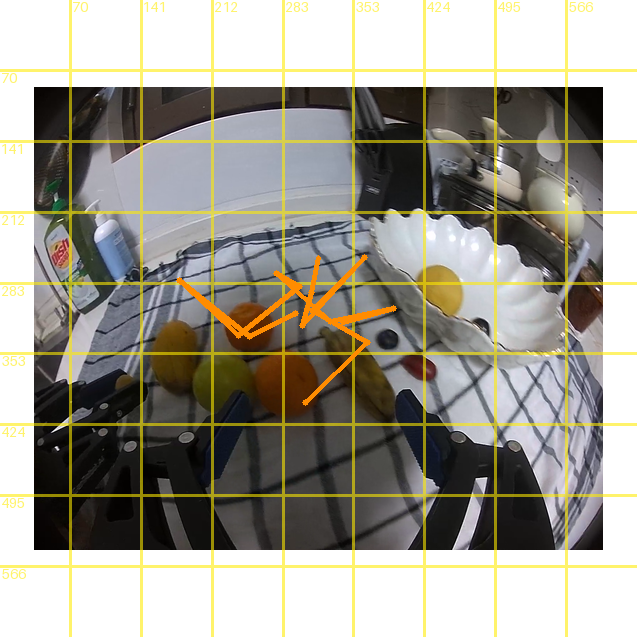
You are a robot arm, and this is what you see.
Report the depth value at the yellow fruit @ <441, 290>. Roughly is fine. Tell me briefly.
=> It's 179 millimeters away.
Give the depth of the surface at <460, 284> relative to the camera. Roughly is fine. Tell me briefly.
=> I'd say 178 millimeters.
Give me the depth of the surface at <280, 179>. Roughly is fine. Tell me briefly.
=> Close to 360 millimeters.
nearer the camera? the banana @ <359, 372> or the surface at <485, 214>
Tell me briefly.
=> The banana @ <359, 372> is nearer.
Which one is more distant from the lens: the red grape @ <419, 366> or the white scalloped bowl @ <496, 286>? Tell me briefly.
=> The white scalloped bowl sits farther back.
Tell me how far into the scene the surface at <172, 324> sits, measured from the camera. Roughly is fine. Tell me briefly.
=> It's 176 millimeters away.
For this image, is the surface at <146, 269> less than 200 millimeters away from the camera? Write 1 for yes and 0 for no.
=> 0
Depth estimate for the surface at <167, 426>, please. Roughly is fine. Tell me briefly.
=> I'd estimate 144 millimeters.
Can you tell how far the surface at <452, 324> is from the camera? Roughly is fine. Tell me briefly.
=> I'd say 138 millimeters.
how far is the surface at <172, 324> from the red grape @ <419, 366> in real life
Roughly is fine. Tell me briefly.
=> Roughly 230 millimeters.
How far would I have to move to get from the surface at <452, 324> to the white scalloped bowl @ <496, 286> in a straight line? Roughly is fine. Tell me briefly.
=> About 224 millimeters, straight-line.
